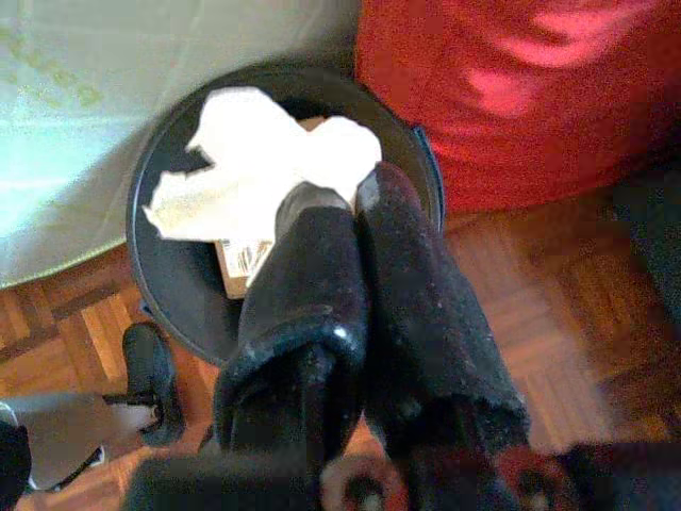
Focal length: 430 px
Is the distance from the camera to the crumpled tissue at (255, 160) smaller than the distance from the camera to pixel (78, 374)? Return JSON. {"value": true}
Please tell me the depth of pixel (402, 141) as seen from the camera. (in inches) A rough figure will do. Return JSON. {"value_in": 15}
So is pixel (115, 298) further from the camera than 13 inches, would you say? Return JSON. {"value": true}
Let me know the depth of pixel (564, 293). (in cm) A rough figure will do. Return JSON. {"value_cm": 64}
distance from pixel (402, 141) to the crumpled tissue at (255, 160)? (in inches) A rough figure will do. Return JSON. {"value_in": 12}
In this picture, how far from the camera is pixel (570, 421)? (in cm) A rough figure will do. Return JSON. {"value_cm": 63}
